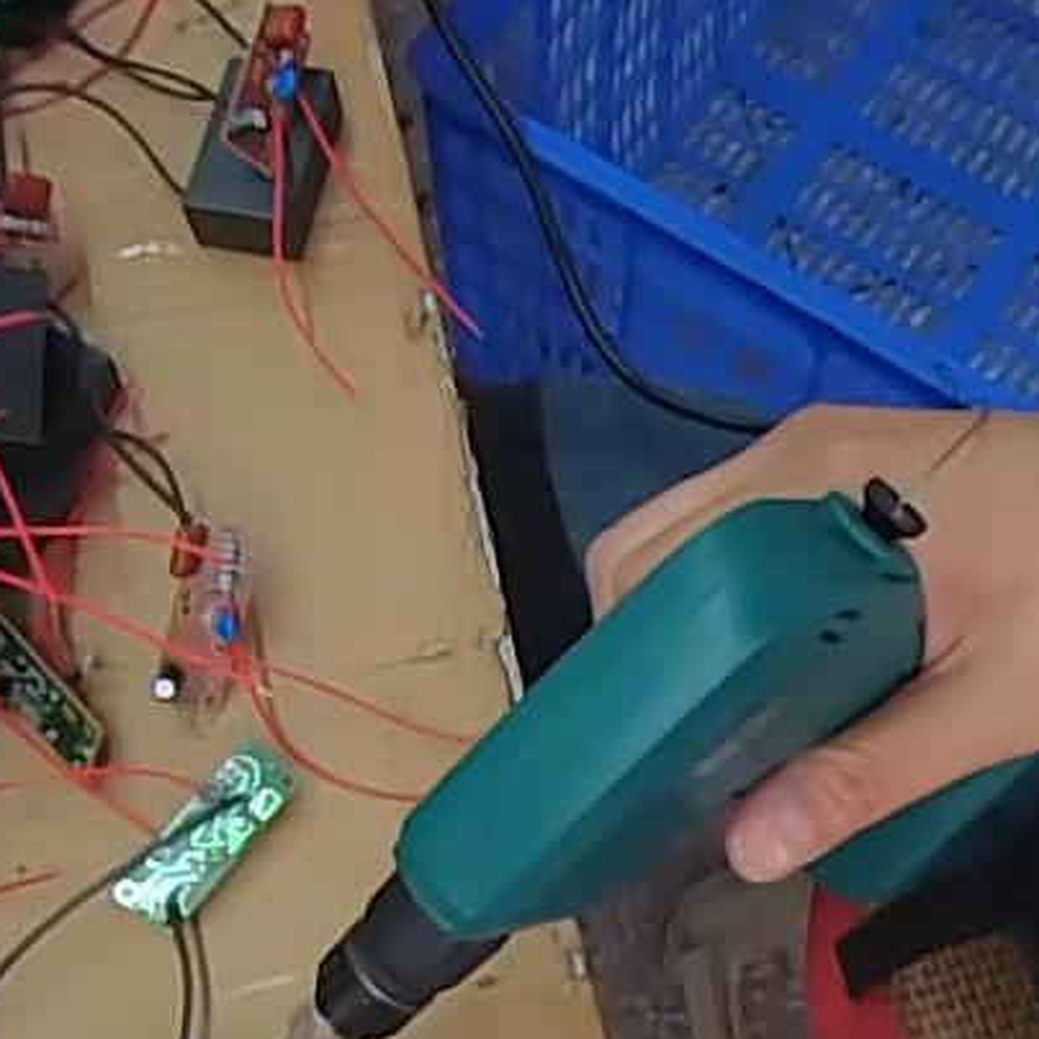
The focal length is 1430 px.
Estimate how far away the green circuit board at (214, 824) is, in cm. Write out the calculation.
Edges: (279, 759), (139, 917)
True size ≈ 4.7 cm
Size in pixels = sqrt((279 - 139)^2 + (917 - 759)^2) = 211 px
Distance from the camera = focal length * true size / size in pixels = 1430 * 4.7 / 211 = 31.9 cm
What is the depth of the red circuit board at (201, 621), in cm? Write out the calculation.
Edges: (223, 526), (191, 713)
True size ≈ 4.3 cm
Size in pixels = sqrt((223 - 191)^2 + (713 - 526)^2) = 190 px
Distance from the camera = focal length * true size / size in pixels = 1430 * 4.3 / 190 = 32.4 cm
